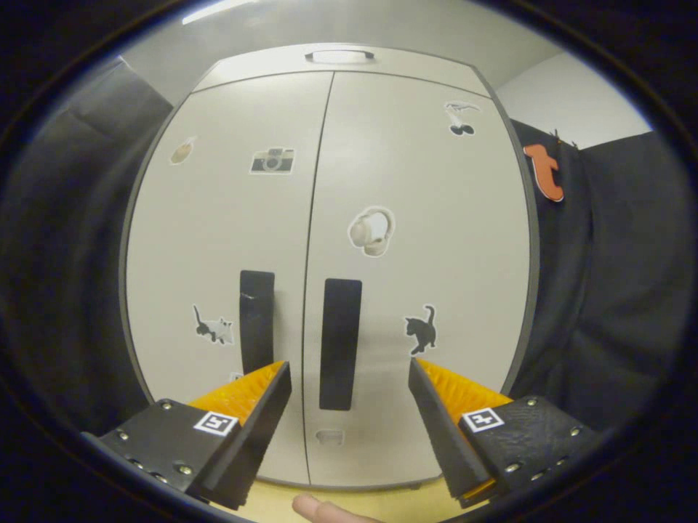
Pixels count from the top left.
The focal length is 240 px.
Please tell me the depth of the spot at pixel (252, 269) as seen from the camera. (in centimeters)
Roughly 21.9 centimeters from the viewpoint.
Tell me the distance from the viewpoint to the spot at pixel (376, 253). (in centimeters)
It's 22.5 centimeters away.
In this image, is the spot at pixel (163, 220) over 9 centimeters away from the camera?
Yep
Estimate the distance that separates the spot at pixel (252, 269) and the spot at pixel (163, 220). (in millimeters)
Roughly 144 millimeters in a straight line.
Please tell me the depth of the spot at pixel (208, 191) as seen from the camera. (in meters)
It's about 0.216 meters away.
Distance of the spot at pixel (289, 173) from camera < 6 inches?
Nope
